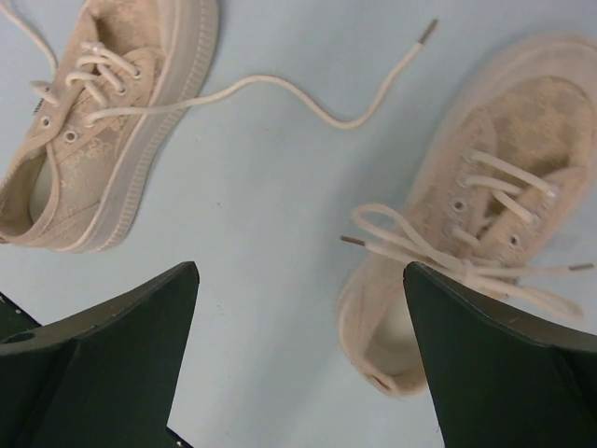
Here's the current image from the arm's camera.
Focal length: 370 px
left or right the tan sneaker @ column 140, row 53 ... Left
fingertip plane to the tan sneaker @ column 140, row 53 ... 17.1 cm
